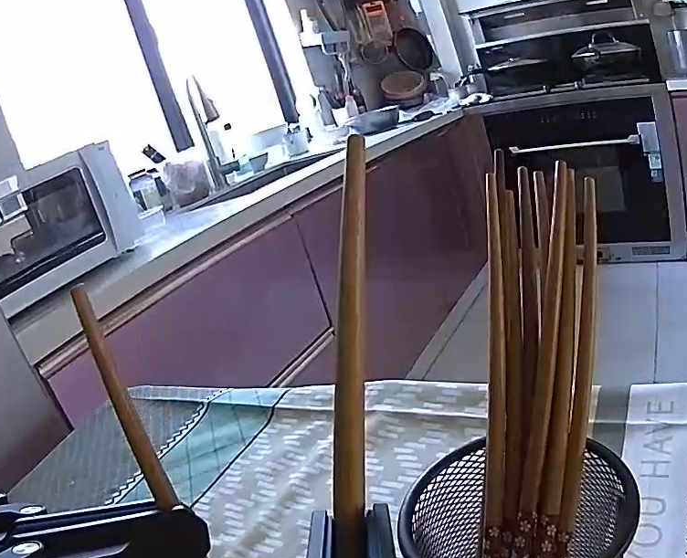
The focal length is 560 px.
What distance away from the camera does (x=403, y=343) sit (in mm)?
1783

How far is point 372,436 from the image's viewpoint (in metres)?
0.41

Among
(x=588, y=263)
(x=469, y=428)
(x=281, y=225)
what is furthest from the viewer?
(x=281, y=225)

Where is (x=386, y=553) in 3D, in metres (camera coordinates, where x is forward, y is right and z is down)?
(0.094, 0.008, 0.050)

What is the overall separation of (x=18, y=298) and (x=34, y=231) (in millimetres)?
134

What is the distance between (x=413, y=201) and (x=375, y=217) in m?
0.31

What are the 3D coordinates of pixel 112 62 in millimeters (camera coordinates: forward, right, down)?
(1735, -780, -783)

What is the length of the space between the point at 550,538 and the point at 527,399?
0.06m

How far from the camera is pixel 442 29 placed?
2.76m

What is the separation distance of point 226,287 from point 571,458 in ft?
3.26

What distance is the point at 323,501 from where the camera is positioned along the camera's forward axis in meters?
0.36

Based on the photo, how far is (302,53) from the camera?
2.44m

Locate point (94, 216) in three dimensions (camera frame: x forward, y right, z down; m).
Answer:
(1.061, -0.500, -0.143)

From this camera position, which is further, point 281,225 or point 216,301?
point 281,225

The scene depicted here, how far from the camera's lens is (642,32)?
2161 mm

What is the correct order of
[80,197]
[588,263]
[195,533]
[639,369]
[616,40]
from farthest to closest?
[616,40] → [639,369] → [80,197] → [588,263] → [195,533]

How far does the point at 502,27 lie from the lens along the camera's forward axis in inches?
101.76

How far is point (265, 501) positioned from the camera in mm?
377

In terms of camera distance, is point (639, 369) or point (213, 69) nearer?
point (639, 369)

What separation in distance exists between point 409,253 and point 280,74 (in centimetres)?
119.9

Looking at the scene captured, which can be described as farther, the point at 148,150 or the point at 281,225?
the point at 148,150

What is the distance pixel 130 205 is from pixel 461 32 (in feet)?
7.34

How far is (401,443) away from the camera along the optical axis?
1.300 feet
